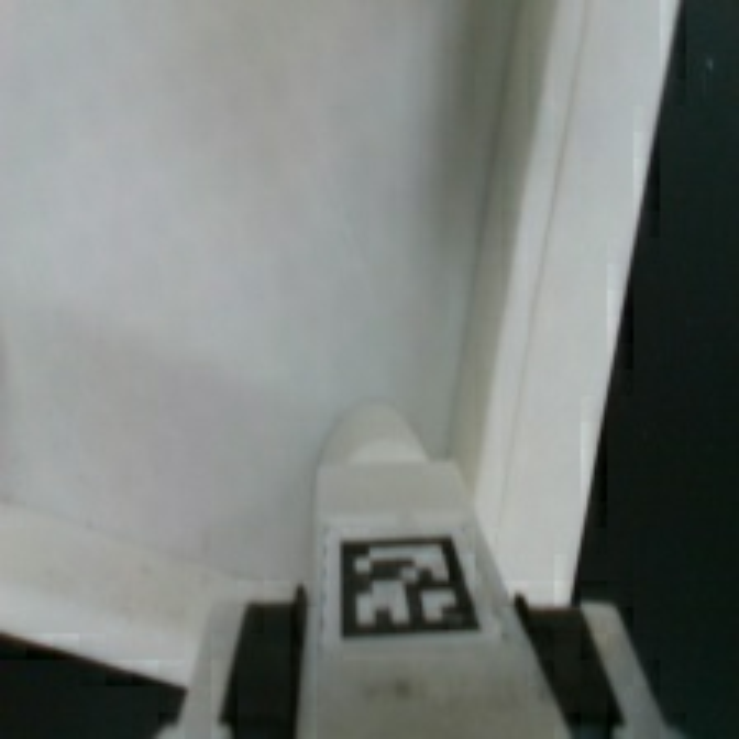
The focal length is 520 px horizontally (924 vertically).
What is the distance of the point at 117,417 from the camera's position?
5.41 inches

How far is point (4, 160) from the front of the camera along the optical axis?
129 millimetres

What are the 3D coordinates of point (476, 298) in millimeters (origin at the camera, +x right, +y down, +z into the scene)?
(27, -10, 139)

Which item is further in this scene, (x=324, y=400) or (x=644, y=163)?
(x=324, y=400)

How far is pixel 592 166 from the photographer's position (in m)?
0.12

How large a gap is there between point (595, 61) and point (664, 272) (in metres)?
0.06

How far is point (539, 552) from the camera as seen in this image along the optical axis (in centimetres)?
12.6

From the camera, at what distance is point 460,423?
138 millimetres

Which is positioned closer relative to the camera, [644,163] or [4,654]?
[644,163]

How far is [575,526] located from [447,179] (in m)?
0.06

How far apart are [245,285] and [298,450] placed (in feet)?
0.10

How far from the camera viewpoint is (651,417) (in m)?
0.15

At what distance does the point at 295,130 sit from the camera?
136 mm

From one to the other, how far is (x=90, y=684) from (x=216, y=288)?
0.234 ft

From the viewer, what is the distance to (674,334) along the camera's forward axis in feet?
0.50

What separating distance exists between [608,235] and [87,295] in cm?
12.8

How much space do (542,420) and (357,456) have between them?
0.144ft

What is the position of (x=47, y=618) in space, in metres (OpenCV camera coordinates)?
(-0.072, 0.031, 0.115)

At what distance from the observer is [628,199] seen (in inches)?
4.71

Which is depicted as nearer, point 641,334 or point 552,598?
point 552,598

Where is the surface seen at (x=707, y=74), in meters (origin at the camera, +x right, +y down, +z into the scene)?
(0.094, -0.046, 0.148)
